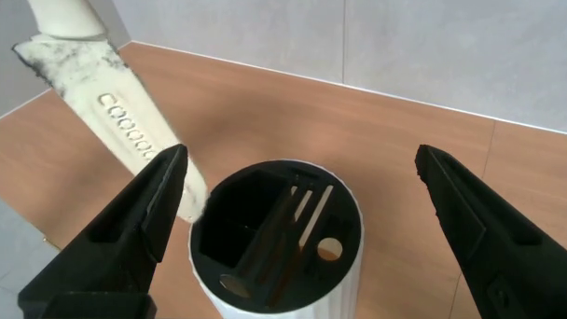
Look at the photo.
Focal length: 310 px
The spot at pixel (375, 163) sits 0.518 m from the camera.
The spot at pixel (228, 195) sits 0.285 m from the camera.
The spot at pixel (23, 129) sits 0.803 m from the camera.
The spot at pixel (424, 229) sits 0.423 m from the camera.
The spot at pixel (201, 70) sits 0.859 m from the camera.
